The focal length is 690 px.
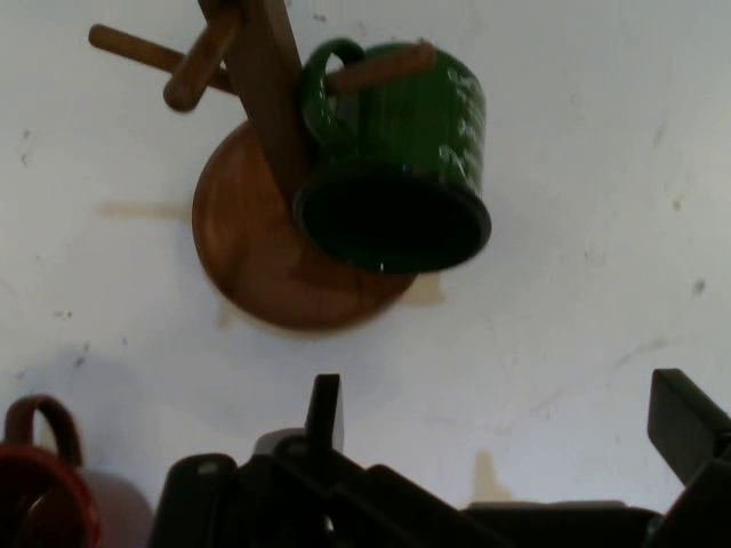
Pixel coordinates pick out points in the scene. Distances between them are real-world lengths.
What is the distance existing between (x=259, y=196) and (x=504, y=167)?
153mm

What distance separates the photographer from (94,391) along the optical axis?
407 millimetres

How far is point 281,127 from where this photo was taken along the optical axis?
300 mm

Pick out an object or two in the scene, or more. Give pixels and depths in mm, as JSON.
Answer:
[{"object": "green mug", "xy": [394, 159], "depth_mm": 287}]

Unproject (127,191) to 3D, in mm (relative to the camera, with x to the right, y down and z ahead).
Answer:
(-155, -53, 452)

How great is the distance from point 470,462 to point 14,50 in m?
0.423

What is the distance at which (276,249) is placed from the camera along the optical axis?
1.338 feet

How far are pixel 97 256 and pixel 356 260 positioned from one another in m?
0.182

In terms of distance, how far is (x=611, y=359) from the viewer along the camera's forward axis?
38.6 cm

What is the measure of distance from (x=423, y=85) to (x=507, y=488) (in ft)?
0.696

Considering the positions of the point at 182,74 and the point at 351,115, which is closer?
the point at 182,74

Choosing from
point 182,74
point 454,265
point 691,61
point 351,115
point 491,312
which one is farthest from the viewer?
point 691,61

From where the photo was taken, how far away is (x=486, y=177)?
43.2cm

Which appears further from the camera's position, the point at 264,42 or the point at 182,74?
the point at 264,42

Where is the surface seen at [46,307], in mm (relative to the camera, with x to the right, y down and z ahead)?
(-196, 21, 428)

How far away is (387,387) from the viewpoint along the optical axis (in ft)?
1.286

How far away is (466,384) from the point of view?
388mm

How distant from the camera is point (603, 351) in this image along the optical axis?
38.8 cm
